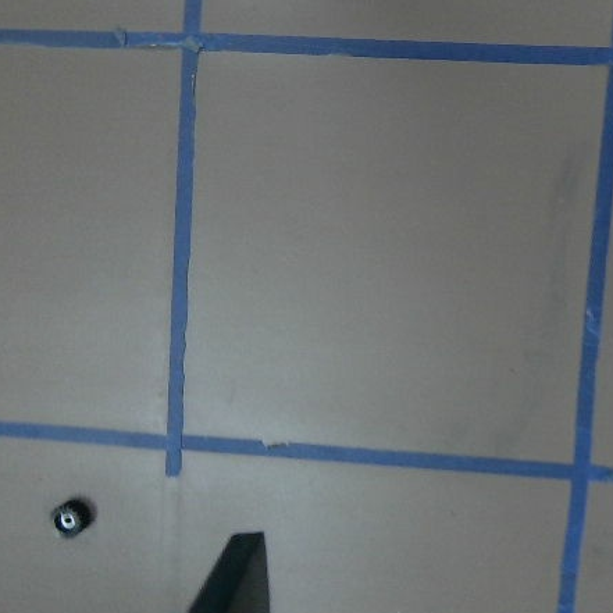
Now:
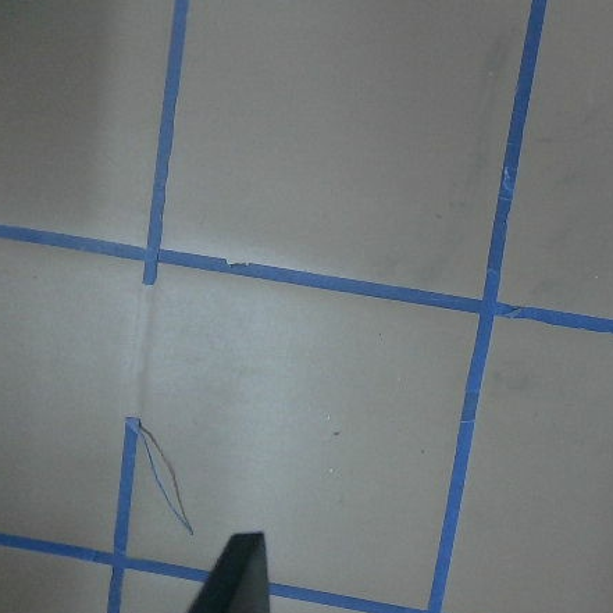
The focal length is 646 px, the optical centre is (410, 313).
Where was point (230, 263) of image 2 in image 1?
[267, 445]
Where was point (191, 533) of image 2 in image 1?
out of view
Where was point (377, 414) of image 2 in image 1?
[457, 607]
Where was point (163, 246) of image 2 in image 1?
[186, 432]
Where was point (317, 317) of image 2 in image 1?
[376, 499]
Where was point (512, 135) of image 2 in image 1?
[592, 269]
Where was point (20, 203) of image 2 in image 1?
[14, 394]
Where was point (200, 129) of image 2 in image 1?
[219, 294]
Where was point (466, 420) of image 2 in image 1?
[565, 605]
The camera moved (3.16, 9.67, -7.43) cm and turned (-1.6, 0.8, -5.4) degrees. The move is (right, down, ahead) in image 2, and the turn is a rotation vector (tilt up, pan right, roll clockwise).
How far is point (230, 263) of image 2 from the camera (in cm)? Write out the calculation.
Same point in image 1: (267, 445)
Lens distortion: small
Without the rotation = (267, 445) rotated by (1.6, -0.8, 5.4) degrees = (247, 412)
Shift in y = 412 − 263 = 149 px
Pixels from centre = 412 − 313 = 99 px
Depth = (focal length × move down − pixels from centre × move ahead) / shift = (646 × 9.67 − 99 × (-7.43)) / 149 = (6246.82 − (-735.57)) / 149 = 6982.39 / 149 = 46.9 cm
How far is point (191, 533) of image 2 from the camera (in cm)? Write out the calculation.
Same point in image 1: out of view, so can't triangulate
Depth ≈ 49.9 cm
